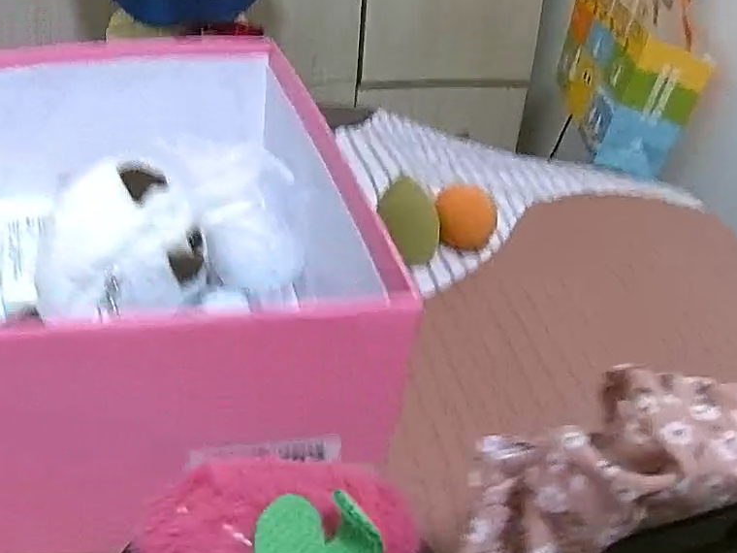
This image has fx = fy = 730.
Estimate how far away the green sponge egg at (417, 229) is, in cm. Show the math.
Actual size ≈ 5.0 cm
Edge pixels: (393, 182), (432, 256)
Size in the image = √((432 − 393)² + (256 − 182)²) = 84 px
Depth = focal length × actual size ÷ size in the image = 730 × 5.0 ÷ 84 = 43.5 cm
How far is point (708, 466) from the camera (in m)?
0.13
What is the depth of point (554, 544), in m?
0.16
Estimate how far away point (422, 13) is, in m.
1.07
